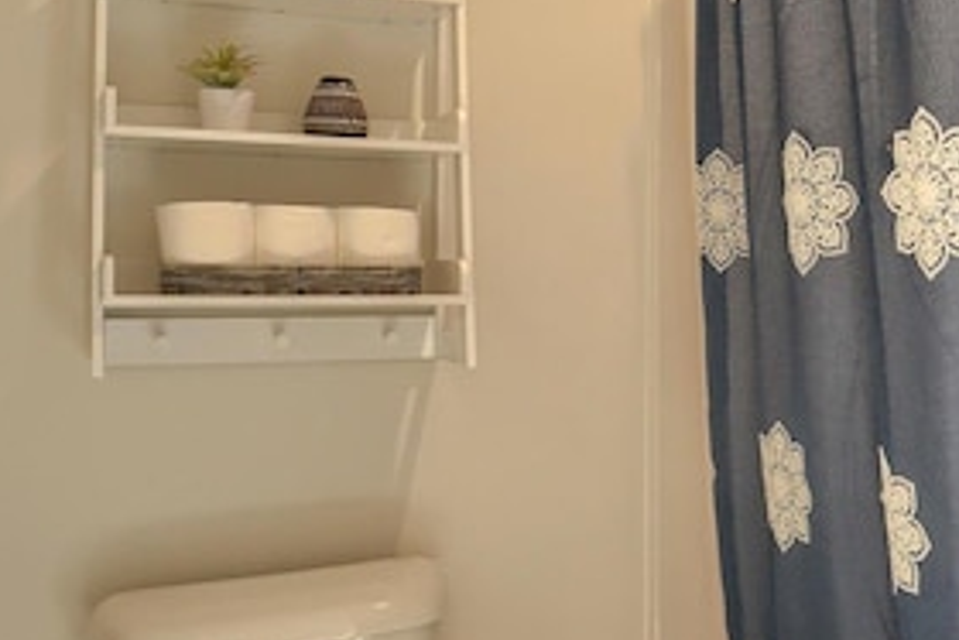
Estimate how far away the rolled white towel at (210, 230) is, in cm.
135.0
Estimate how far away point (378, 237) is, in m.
1.45
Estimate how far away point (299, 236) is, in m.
1.40
